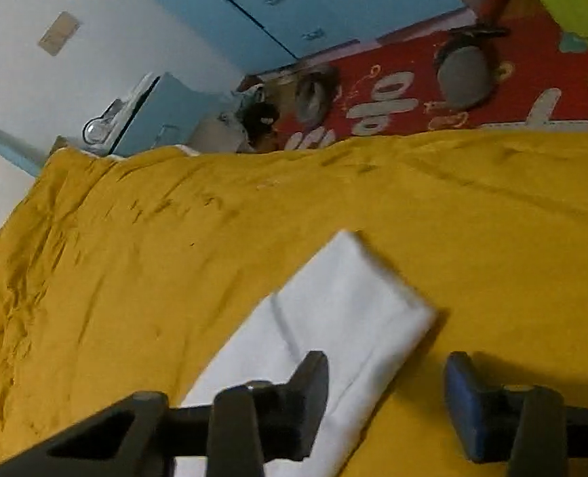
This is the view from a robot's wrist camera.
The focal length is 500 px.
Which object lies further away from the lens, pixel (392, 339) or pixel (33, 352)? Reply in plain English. That would be pixel (33, 352).
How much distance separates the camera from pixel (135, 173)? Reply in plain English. It's about 86.5 centimeters away.
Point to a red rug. (529, 93)
